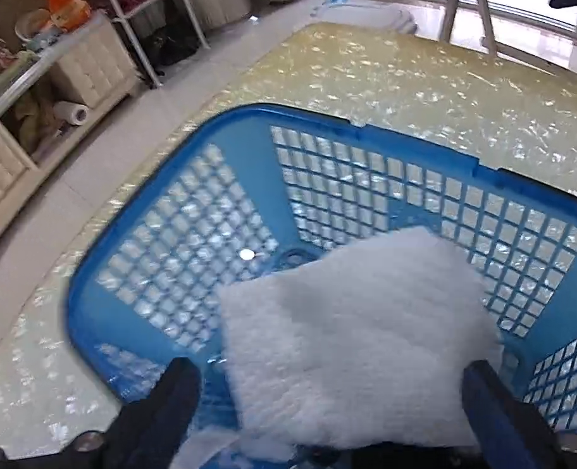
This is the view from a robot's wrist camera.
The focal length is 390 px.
Given the spot at pixel (118, 9) and the spot at pixel (285, 330), return the one farther from the camera. the spot at pixel (118, 9)
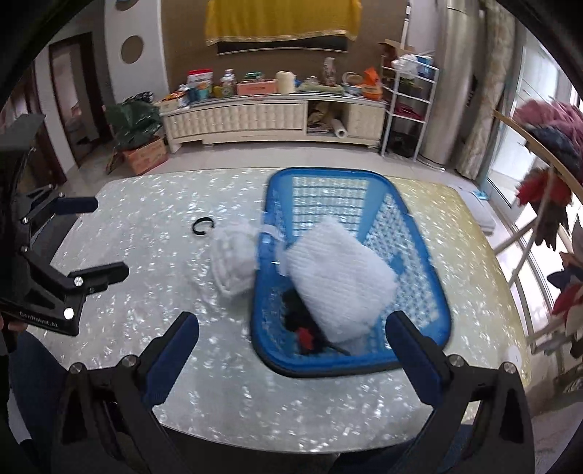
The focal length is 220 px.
Given the spot at pixel (348, 123) and the spot at pixel (401, 381), return the one farther from the camera. the spot at pixel (348, 123)
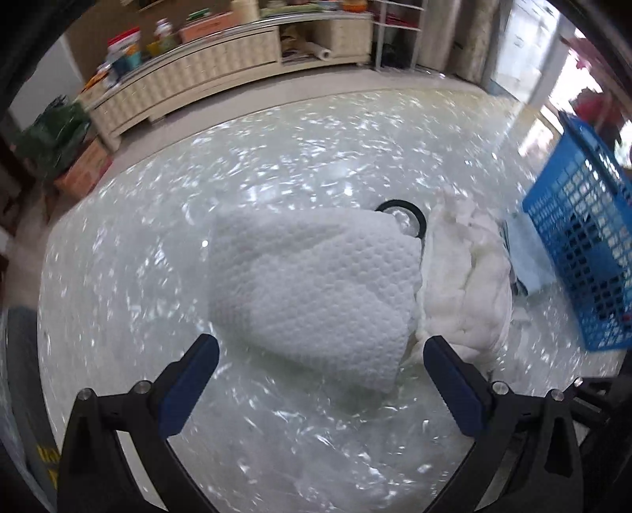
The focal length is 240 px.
Given the spot at pixel (384, 207) and the spot at pixel (441, 384), return the one farther from the camera. the spot at pixel (384, 207)
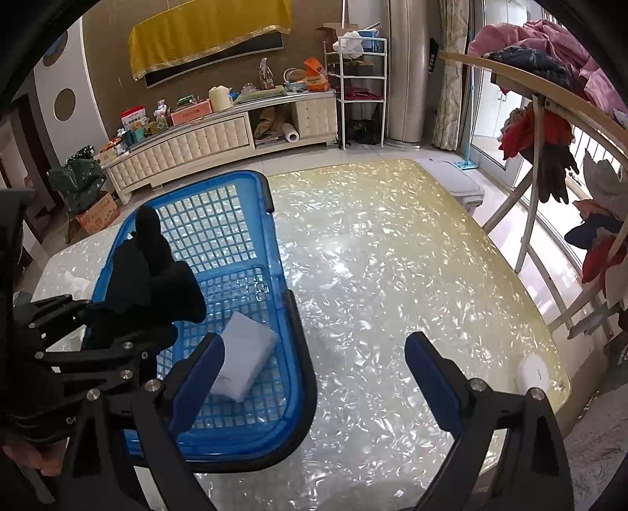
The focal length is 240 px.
Given the spot at pixel (467, 151) and the spot at pixel (370, 170), return the one farther from the camera. the spot at pixel (467, 151)
